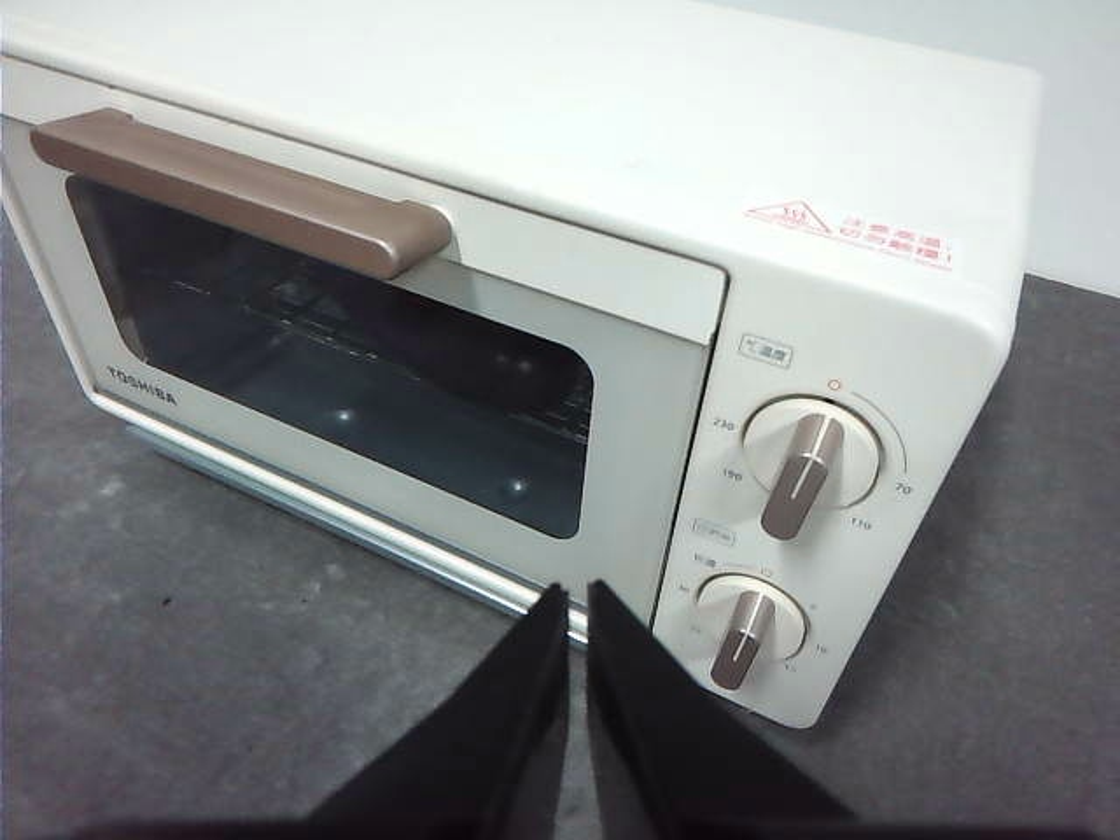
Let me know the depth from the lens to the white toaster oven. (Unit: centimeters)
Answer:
approximately 20 cm
